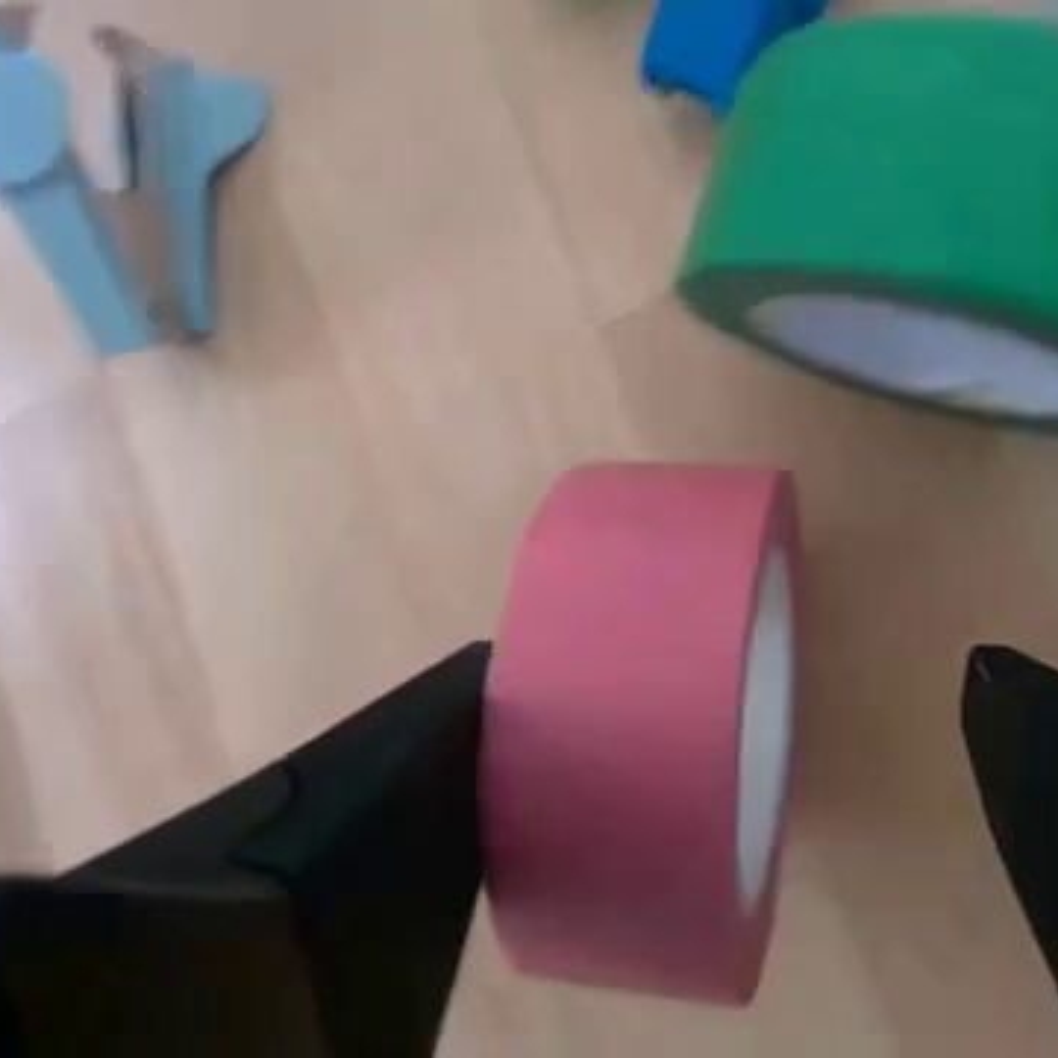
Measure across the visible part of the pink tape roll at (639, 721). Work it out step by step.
Physical size ~ 5.4 cm
Opposite edges: (614, 985), (661, 464)
Apparent size = sqrt((661 - 614)**2 + (985 - 464)**2) = 523 px
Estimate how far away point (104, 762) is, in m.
0.179
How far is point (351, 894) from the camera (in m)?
0.065
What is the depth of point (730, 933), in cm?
9.0
